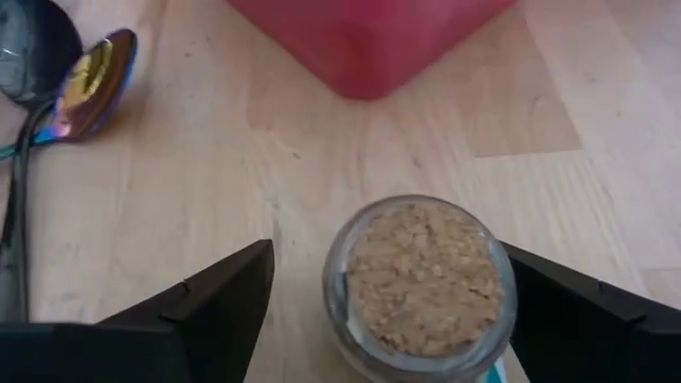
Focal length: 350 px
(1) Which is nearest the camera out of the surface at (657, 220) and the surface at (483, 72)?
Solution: the surface at (657, 220)
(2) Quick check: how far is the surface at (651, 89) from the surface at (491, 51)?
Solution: 0.074 meters
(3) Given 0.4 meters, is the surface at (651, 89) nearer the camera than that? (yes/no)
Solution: yes
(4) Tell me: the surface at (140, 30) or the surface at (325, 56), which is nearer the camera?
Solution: the surface at (325, 56)
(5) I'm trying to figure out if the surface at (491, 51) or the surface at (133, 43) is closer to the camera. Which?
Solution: the surface at (133, 43)
